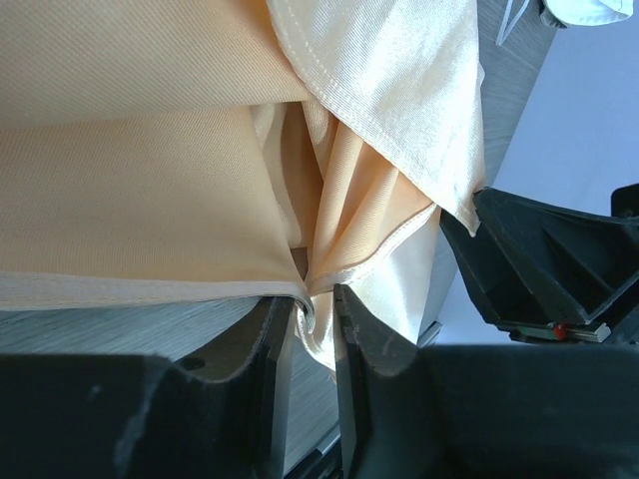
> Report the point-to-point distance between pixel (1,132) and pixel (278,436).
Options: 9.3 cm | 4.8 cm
9.3 cm
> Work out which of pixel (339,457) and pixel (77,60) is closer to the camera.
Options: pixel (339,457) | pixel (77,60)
pixel (77,60)
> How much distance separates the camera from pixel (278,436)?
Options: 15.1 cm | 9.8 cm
9.8 cm
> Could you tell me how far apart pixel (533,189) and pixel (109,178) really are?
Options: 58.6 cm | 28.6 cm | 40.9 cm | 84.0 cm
58.6 cm
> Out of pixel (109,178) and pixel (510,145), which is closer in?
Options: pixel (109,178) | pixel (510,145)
pixel (109,178)
